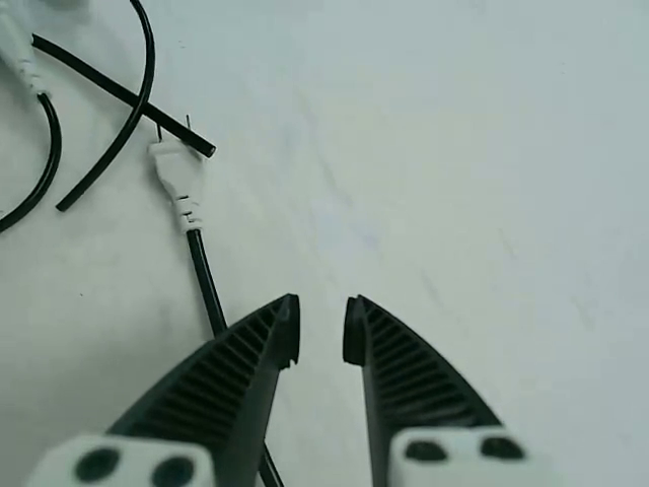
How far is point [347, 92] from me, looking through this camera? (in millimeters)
228 mm, roughly.
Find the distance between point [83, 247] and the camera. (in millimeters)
178 mm, roughly.
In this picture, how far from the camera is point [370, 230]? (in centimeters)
Around 20.0 cm.
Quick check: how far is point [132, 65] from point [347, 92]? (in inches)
It's about 4.0 in.
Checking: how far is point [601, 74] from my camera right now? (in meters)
Roughly 0.262 m.
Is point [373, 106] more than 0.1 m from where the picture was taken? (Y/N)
Y.
